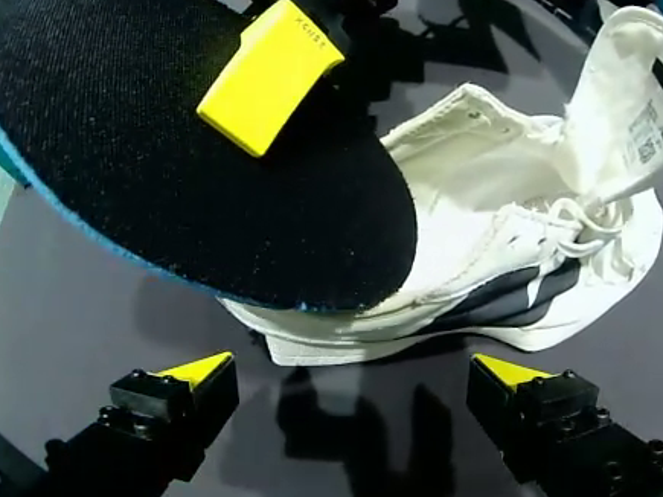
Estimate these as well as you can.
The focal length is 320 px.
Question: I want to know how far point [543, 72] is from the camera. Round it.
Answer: Around 27 centimeters

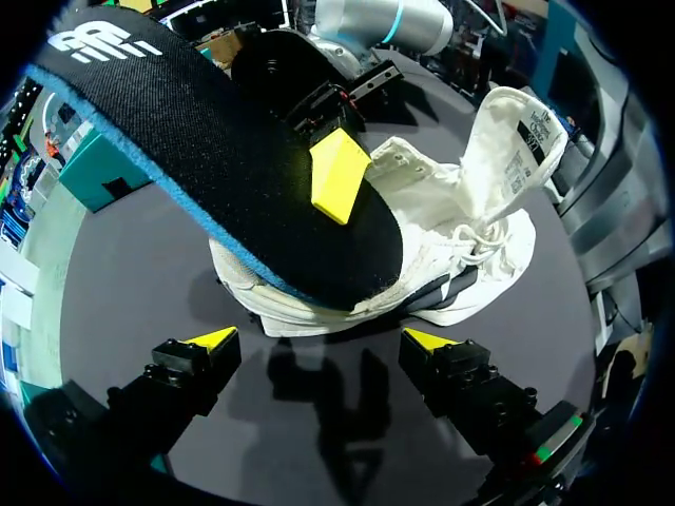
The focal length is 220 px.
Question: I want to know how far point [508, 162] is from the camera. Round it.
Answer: Around 9 centimeters

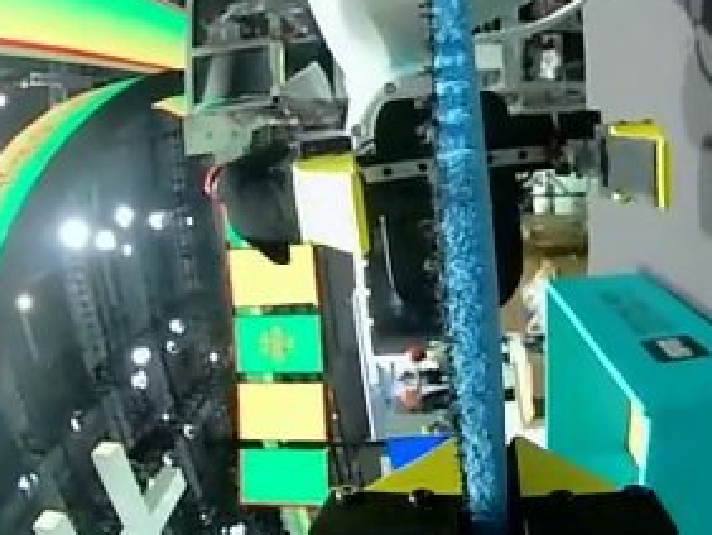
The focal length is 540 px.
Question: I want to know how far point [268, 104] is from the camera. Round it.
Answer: Around 233 centimeters

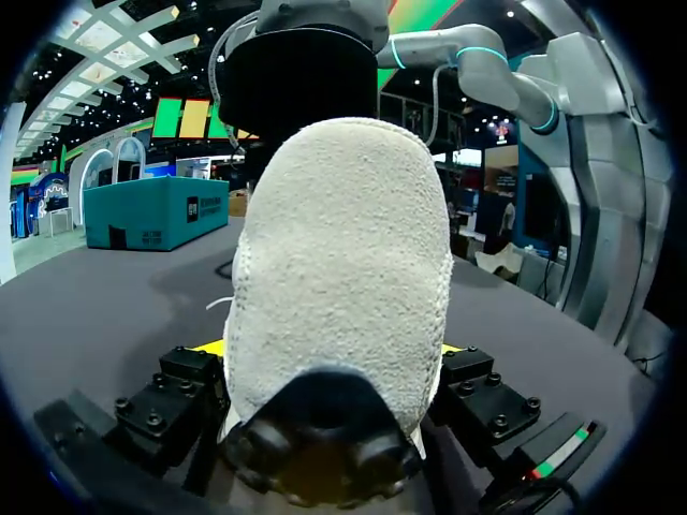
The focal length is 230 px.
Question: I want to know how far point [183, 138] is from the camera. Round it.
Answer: Around 387 centimeters

